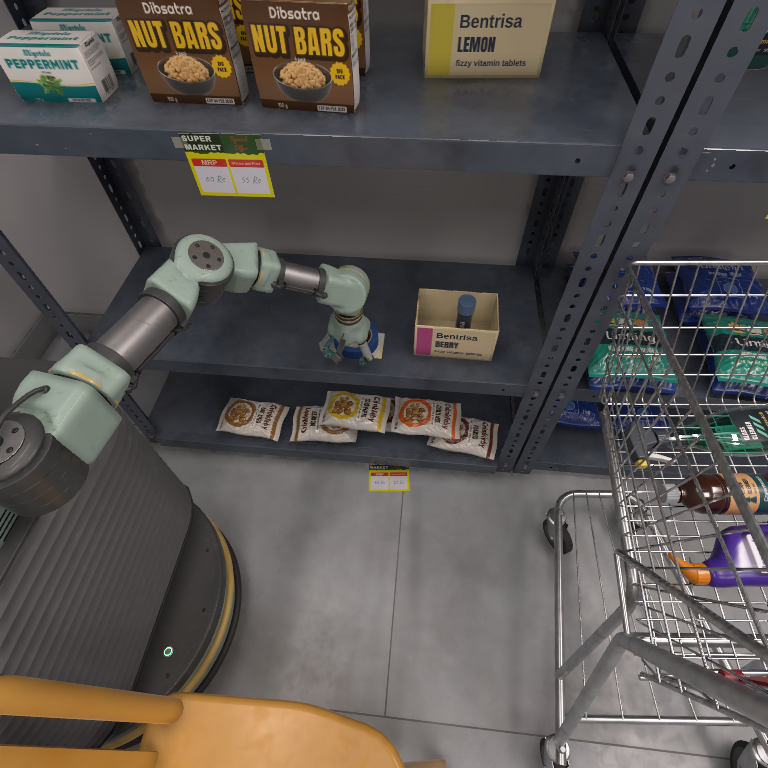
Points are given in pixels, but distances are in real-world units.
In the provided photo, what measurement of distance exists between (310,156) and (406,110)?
16.4 centimetres

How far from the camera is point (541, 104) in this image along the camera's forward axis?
2.370ft

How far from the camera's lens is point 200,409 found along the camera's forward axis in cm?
152.0

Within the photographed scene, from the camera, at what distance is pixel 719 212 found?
1192mm

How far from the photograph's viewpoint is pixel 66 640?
2.401 feet

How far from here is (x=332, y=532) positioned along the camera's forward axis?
1.353m

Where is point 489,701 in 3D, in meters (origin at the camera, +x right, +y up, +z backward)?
(0.249, -0.748, -1.110)

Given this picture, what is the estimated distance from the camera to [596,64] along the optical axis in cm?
80.7

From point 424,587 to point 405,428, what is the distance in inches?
17.01

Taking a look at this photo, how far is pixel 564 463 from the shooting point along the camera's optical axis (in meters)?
1.388

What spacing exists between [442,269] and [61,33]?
3.059ft

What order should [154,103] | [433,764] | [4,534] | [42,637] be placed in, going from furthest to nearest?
[433,764]
[154,103]
[42,637]
[4,534]

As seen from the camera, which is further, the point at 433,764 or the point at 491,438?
the point at 491,438

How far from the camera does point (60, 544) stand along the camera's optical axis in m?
0.700

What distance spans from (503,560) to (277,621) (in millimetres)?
624

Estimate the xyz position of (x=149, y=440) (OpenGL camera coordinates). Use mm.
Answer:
(-759, -183, -1525)

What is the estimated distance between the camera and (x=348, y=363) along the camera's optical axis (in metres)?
1.147

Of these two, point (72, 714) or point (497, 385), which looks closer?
point (72, 714)

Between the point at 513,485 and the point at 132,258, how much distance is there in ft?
4.591

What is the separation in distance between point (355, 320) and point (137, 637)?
756 millimetres

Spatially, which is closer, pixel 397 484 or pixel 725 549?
pixel 725 549

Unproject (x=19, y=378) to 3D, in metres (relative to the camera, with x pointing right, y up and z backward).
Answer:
(-0.606, 0.009, -0.783)

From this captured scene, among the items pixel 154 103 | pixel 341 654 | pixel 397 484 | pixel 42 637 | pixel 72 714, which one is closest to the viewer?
pixel 72 714
